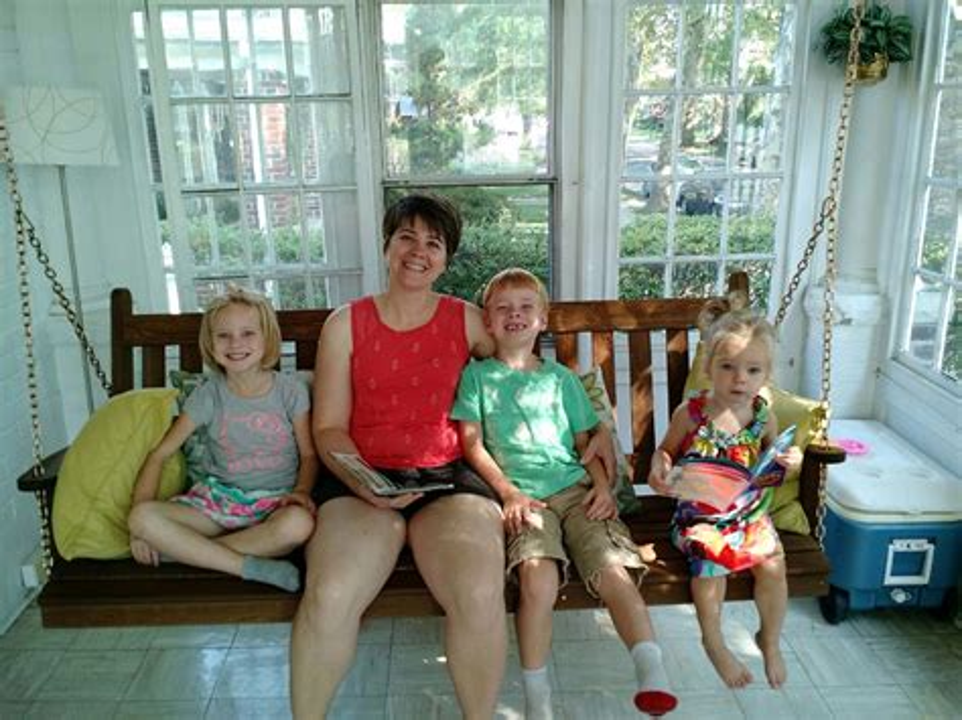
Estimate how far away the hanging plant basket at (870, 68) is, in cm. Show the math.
Endpoints: (856, 68), (888, 68)
True span ≈ 11.6 cm
Span in the image = 888 − 856 = 32 px
Focal length ≈ 790 px
Distance from the camera = focal length × true span ÷ span in the image = 790 × 11.6 ÷ 32 = 286.4 cm
